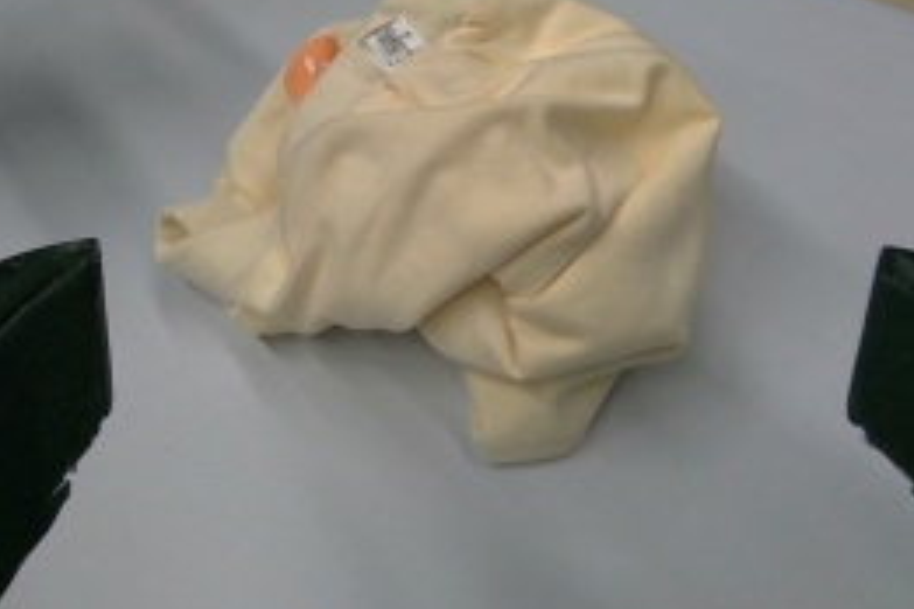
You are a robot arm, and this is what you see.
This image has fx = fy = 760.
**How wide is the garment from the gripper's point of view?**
0.129 metres

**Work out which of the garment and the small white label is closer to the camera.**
The garment

